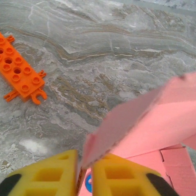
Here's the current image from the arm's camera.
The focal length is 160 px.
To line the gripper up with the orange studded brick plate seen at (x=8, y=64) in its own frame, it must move 2.8 centimeters up.
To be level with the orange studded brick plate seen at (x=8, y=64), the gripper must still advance 11.2 centimeters.
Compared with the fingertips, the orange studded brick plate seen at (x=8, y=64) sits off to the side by 8.6 centimeters left.
